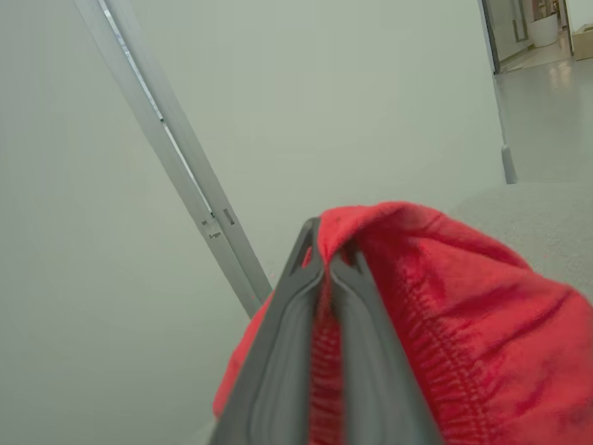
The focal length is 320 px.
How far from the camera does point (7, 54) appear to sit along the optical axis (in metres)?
0.40

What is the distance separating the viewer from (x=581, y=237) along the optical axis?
0.30 m

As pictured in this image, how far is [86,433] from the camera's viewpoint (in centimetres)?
47.8

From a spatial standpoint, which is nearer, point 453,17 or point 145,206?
point 145,206

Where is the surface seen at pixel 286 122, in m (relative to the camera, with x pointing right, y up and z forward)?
(-0.018, 0.201, 0.625)

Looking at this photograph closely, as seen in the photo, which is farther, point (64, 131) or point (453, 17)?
point (453, 17)

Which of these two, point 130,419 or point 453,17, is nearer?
point 130,419

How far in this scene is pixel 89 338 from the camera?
47.2 centimetres

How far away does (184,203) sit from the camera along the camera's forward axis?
53.2cm

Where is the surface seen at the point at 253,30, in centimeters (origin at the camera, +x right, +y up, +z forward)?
(-8.1, 36.2, 57.7)

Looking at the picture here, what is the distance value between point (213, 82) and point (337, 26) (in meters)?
0.33

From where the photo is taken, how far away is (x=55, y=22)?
0.42 metres

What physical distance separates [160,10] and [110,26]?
0.277 feet

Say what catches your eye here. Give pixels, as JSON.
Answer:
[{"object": "garment", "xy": [472, 336]}]

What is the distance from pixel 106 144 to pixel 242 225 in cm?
24.8

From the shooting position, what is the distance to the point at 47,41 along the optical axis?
16.49 inches

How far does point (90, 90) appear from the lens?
45.2cm

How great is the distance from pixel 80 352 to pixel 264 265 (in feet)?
1.02
